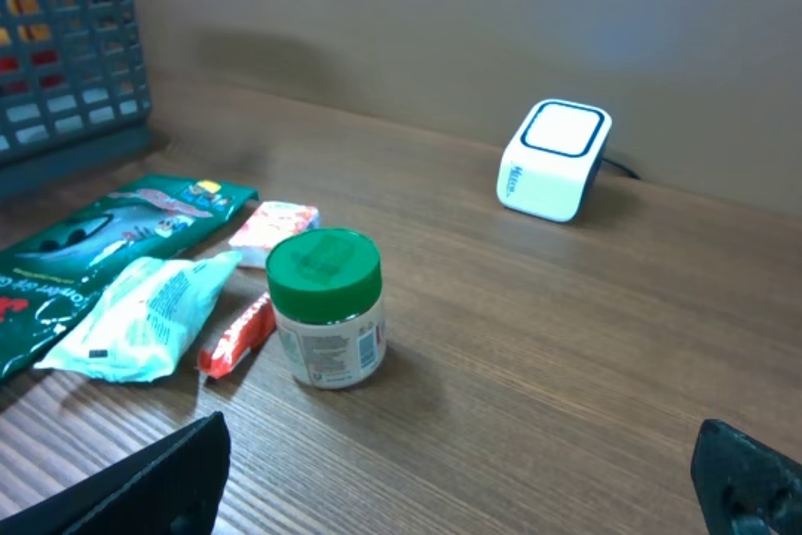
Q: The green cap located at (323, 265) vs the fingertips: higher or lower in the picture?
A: Higher
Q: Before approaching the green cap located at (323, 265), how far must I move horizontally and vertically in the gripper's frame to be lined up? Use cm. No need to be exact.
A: left by 8, down by 4
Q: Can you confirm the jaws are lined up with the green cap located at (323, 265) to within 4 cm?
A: No
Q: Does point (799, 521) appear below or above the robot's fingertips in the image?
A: Below
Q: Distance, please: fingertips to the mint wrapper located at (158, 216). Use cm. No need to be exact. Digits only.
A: 44
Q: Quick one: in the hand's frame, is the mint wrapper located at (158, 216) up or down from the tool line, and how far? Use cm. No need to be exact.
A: down by 7
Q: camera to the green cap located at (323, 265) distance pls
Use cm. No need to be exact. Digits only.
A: 27
